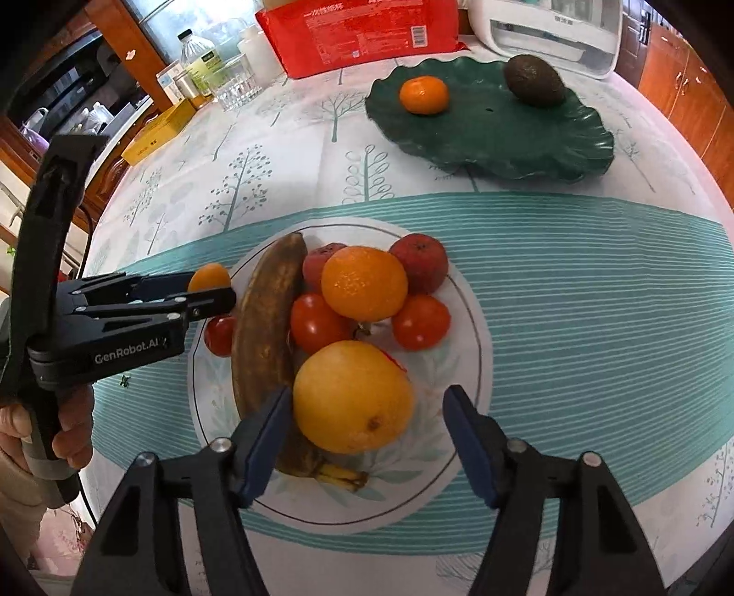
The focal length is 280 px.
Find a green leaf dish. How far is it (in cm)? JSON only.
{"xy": [510, 139], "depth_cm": 18.1}
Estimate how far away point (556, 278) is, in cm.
14.5
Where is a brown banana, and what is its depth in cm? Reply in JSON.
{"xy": [261, 352], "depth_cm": 13.4}
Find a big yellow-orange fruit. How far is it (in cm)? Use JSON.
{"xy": [353, 398], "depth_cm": 10.3}
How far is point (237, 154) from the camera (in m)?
0.262
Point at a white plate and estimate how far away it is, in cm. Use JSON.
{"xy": [416, 466], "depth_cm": 12.9}
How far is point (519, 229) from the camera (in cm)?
16.0
